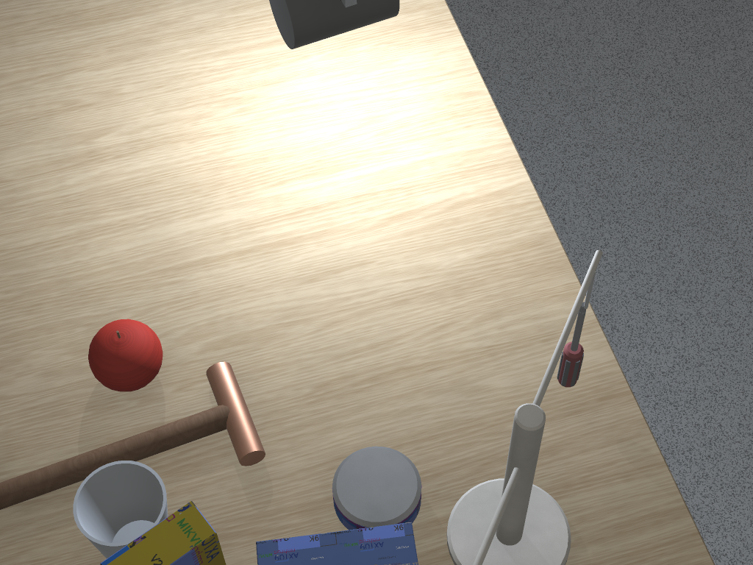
- Camera-to-screwdriver at (572,355) range?
a) 2296 mm
b) 1162 mm
- b
- In this picture, how far from the camera is the can at (376,488)?
a) 2035 mm
b) 1148 mm
c) 647 mm
- b
- Where along the depth axis is the surface at (548,246), counting from the camera?
a) 2270 mm
b) 1354 mm
- b
- Who is nearer to the camera, the hammer at (151,442) or the surface at (320,204)?
a) the surface at (320,204)
b) the hammer at (151,442)
- b
- Along the viewing direction, how far away is the surface at (416,560)?
a) 281 mm
b) 546 mm
c) 144 mm
d) 1061 mm
- d
- what is distance of the surface at (237,379) to the camera
a) 676 mm
b) 1260 mm
- b
- In this picture, how far from the camera is the cup at (119,505)?
a) 528 mm
b) 1139 mm
c) 113 mm
d) 244 mm
- b
